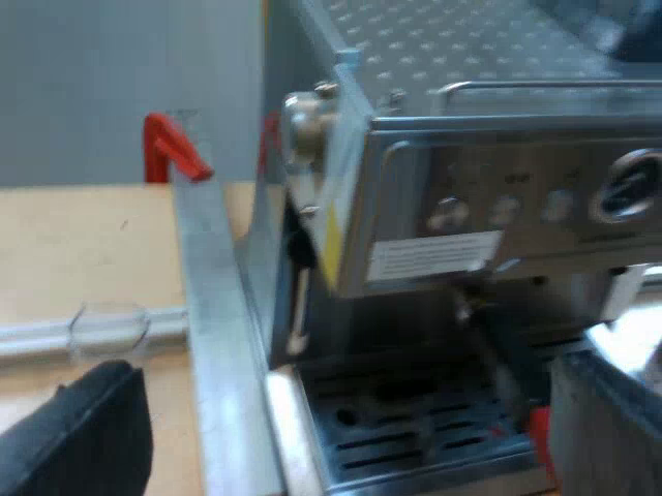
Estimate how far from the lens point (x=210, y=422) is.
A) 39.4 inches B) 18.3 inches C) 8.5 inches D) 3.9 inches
B) 18.3 inches

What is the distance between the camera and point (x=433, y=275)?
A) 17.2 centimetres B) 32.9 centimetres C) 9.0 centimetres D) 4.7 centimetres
B) 32.9 centimetres

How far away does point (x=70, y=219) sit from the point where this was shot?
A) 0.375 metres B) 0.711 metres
B) 0.711 metres

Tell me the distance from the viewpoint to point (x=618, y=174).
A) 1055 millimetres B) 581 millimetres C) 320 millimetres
C) 320 millimetres

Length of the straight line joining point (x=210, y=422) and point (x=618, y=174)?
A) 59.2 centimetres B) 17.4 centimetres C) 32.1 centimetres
C) 32.1 centimetres

